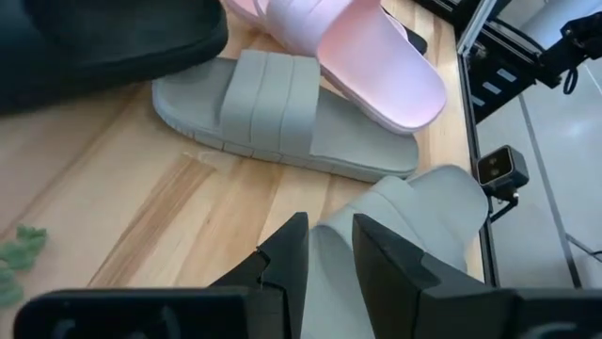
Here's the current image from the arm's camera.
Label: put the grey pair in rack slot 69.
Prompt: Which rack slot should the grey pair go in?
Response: The grey pair should go in rack slot 69.

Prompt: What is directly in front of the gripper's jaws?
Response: A light grey slide sandal is directly in front of the jaws.

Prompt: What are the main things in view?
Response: Slide sandals, a wooden surface, gripper jaws

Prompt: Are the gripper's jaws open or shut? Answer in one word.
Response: Open

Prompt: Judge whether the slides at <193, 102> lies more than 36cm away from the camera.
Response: no

